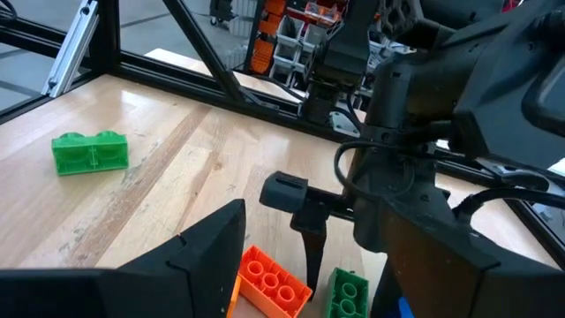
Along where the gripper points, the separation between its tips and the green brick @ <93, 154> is 6.8 in.
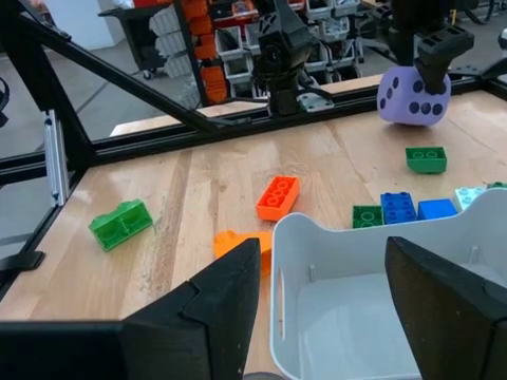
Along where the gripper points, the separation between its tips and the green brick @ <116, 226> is 10.3 in.
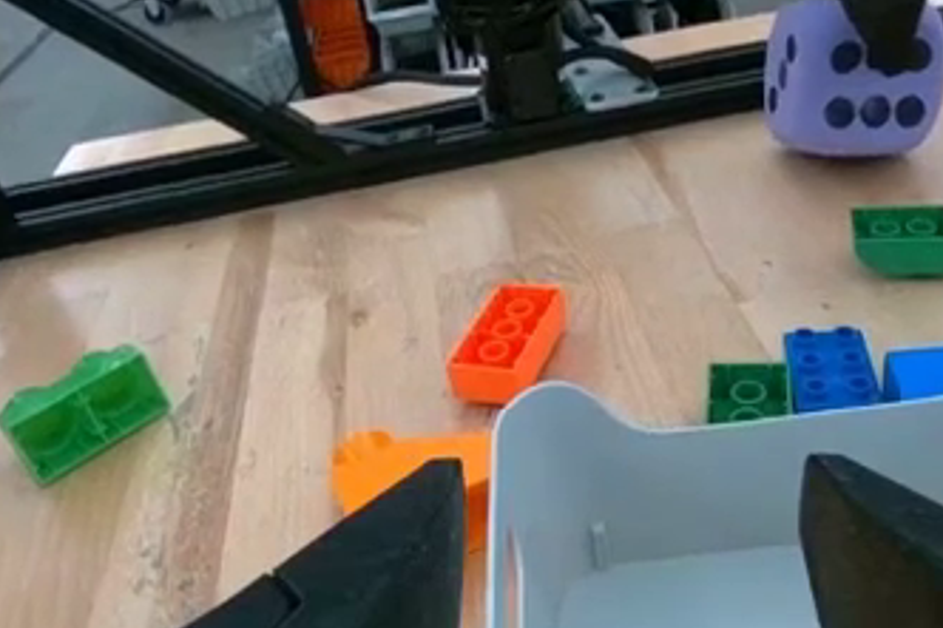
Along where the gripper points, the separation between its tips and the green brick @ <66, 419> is 10.2 in.
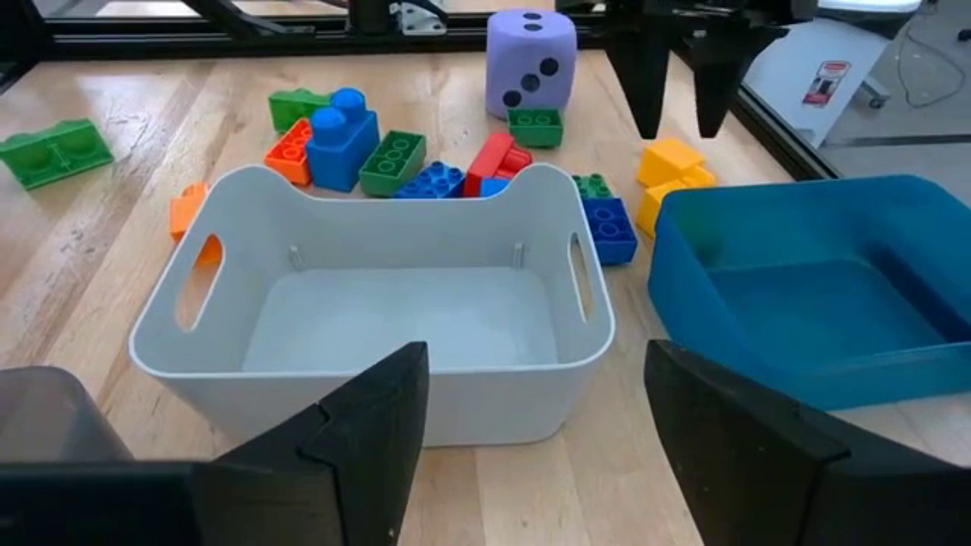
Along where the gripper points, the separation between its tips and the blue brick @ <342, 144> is 11.1 in.
